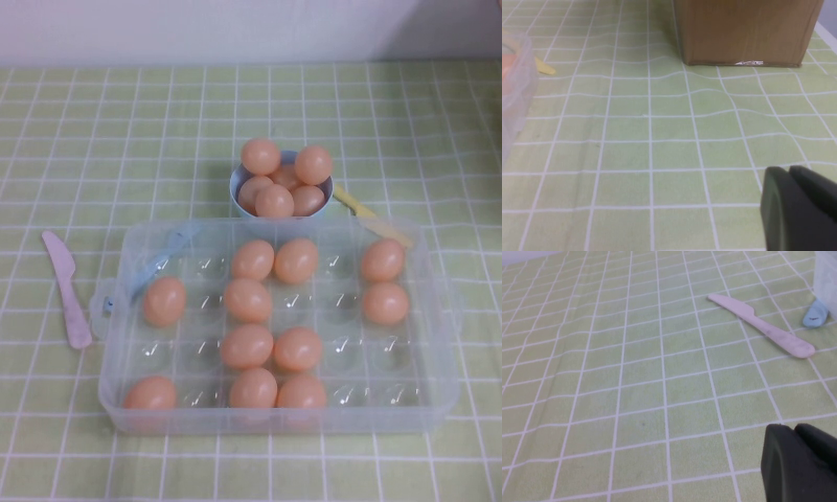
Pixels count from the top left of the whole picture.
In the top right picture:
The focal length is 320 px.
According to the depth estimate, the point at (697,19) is 0.371 m from the camera.
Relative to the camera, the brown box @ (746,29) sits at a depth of 0.380 m.
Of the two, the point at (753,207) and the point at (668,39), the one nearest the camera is the point at (753,207).
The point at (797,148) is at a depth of 0.310 m.
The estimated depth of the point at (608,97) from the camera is 0.367 m.
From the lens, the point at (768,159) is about 0.299 m away.
